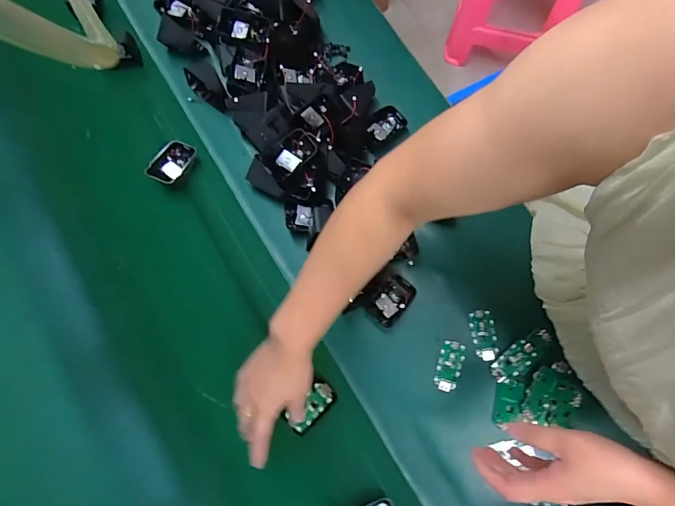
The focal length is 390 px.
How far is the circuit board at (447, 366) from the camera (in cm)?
52.5
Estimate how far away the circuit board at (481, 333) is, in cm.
52.8
